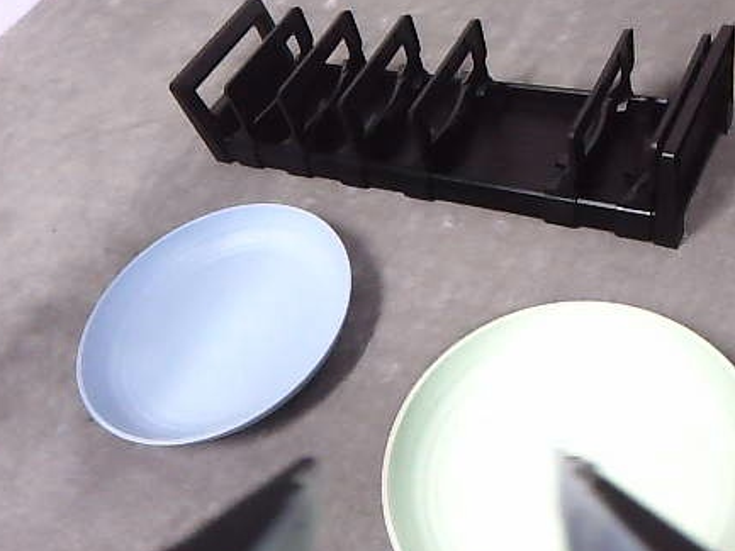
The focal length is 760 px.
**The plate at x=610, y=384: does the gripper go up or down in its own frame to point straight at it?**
down

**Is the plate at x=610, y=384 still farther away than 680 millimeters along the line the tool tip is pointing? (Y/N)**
N

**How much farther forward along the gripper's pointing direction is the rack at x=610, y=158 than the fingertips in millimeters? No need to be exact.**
approx. 426 millimeters

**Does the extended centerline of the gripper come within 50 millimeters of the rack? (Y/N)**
N

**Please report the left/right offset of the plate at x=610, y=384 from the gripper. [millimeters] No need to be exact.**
right: 93 millimeters

